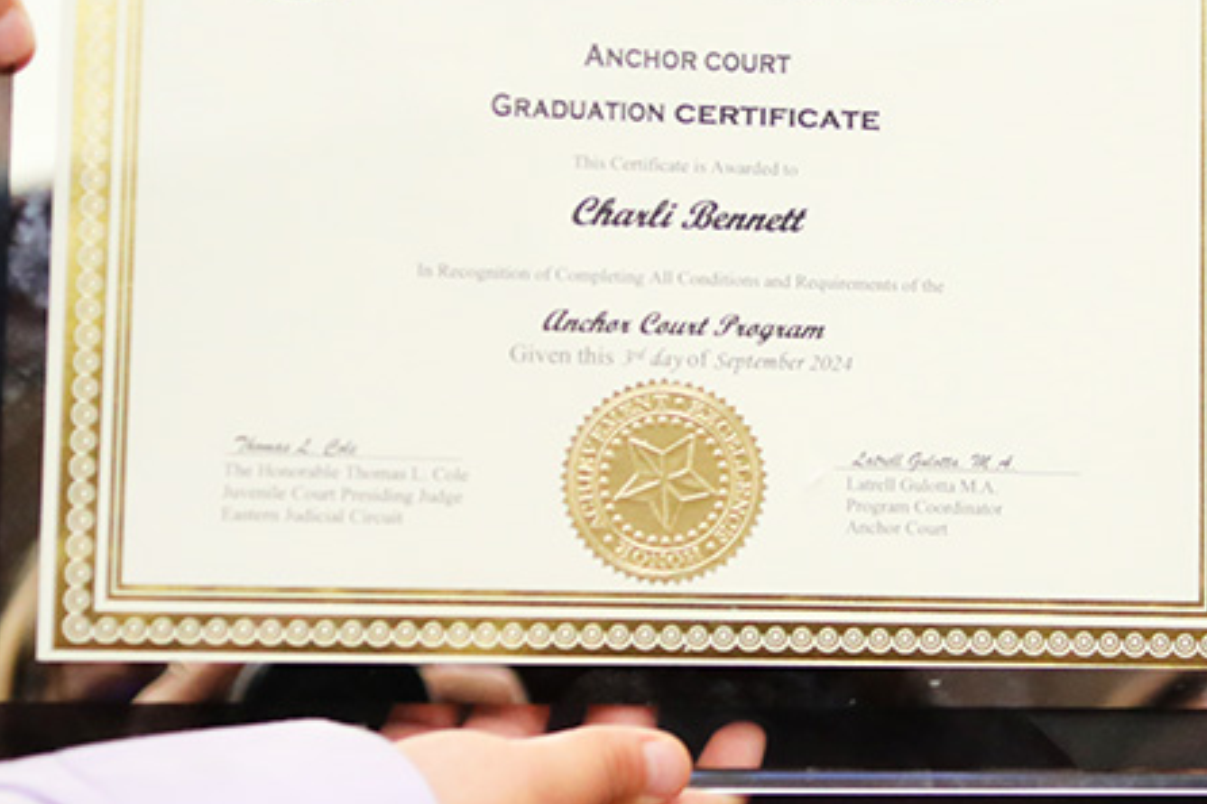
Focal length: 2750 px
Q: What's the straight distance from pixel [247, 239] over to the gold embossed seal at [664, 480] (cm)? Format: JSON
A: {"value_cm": 11}
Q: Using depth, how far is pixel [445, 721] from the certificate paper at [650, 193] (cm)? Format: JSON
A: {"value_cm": 13}
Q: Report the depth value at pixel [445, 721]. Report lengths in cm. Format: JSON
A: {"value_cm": 61}
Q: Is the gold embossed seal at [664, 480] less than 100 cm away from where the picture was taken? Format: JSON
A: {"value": true}
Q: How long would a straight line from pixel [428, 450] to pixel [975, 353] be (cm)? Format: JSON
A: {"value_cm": 13}
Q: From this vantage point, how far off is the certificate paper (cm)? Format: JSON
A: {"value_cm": 62}
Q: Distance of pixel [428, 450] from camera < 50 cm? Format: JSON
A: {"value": false}
